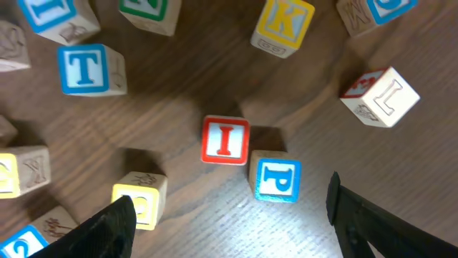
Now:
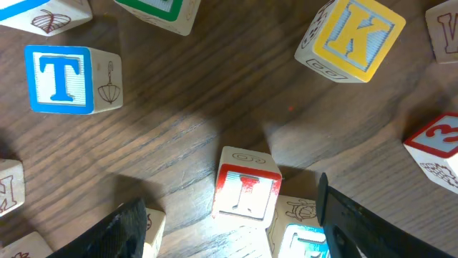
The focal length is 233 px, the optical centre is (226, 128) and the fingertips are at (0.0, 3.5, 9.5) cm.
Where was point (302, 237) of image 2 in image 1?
[271, 169]
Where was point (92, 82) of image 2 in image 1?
[107, 68]
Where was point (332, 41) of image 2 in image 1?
[269, 24]
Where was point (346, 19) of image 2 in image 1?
[276, 9]
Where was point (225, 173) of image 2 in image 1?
[208, 126]
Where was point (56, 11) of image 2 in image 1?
[78, 23]
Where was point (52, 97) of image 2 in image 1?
[78, 82]
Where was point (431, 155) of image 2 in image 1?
[355, 98]
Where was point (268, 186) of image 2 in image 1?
[240, 131]
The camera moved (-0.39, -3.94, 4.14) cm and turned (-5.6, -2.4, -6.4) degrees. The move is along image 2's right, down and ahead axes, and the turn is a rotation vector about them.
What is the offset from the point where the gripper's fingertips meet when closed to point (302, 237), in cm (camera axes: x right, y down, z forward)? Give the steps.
Match in image 1: (271, 169)
Lens distortion: small
Without the rotation = (271, 169) rotated by (5.6, 2.4, 6.4) degrees = (277, 151)
Shift in y = 151 - 237 = -86 px
Pixels from centre = 151 - 128 = 23 px
Depth = (focal length · move down - pixels from centre · move ahead) / shift = (233 · (-3.94) - 23 · 4.14) / (-86) = (-918.02 - 95.22) / (-86) = -1013.24 / (-86) = 11.8 cm
Right of the camera = (x - centre x) · depth / focal length = (302 - 226) · 11.8 / 233 = 3.8 cm
Down from the camera = (y - centre y) · depth / focal length = (237 - 128) · 11.8 / 233 = 5.5 cm
Offset = (right, down, depth) - fingertips = (3.8, 5.5, 11.8) - (0.0, 3.5, 9.5) = (3.8, 2.0, 2.3) cm
Between the fingers? no
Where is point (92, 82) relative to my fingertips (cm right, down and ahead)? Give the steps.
Match in image 1: (107, 68)
Lens distortion: small
Without the rotation = (107, 68) rotated by (5.6, 2.4, 6.4) degrees = (124, 32)
Shift in y = 32 - 82 = -50 px
Pixels from centre = 32 - 128 = -96 px
Depth = (focal length · move down - pixels from centre · move ahead) / shift = (233 · (-3.94) - (-96) · 4.14) / (-50) = (-918.02 - (-397.44)) / (-50) = -520.58 / (-50) = 10.4 cm
Right of the camera = (x - centre x) · depth / focal length = (92 - 226) · 10.4 / 233 = -6.0 cm
Down from the camera = (y - centre y) · depth / focal length = (82 - 128) · 10.4 / 233 = -2.1 cm
Offset = (right, down, depth) - fingertips = (-6.0, -2.1, 10.4) - (0.0, 3.5, 9.5) = (-6.0, -5.6, 0.9) cm
Between the fingers? no
